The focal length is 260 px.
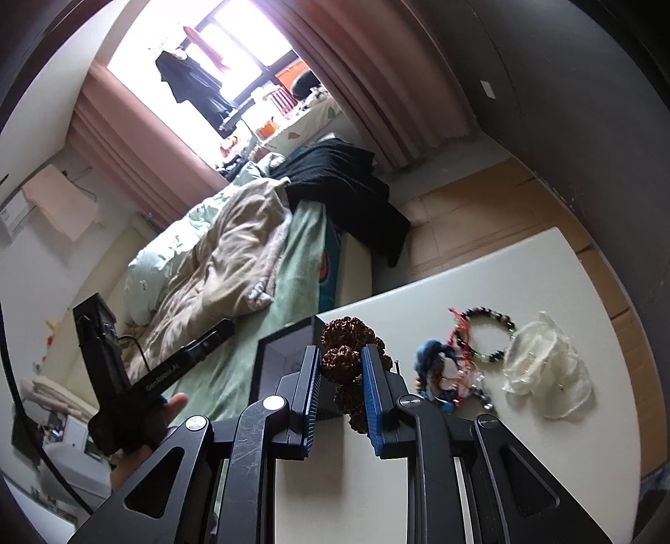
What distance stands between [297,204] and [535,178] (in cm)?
99.7

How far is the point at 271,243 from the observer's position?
653mm

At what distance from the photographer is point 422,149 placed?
53.52 inches

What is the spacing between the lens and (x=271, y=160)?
4.482 feet

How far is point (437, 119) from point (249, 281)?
1.395 metres

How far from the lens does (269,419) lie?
0.225ft

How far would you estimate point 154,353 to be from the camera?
2.492 ft

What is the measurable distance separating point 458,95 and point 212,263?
1.508 m

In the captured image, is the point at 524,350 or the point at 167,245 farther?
the point at 167,245

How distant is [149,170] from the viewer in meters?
1.507

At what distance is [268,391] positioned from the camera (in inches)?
12.54

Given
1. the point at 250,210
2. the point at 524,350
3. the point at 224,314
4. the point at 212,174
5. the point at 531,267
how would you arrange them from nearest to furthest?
1. the point at 524,350
2. the point at 531,267
3. the point at 224,314
4. the point at 250,210
5. the point at 212,174

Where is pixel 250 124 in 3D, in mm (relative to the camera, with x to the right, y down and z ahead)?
(-649, -1198, 1538)

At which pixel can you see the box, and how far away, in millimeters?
[285, 335], 345 millimeters

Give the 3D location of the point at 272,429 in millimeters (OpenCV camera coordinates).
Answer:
(-20, 43, 68)

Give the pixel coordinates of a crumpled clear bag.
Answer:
(549, 368)

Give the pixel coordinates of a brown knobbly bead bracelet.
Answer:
[348, 331]

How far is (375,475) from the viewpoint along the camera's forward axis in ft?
0.666

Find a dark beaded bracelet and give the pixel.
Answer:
(490, 335)

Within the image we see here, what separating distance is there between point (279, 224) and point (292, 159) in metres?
0.653

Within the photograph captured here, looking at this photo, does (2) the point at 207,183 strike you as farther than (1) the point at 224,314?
Yes
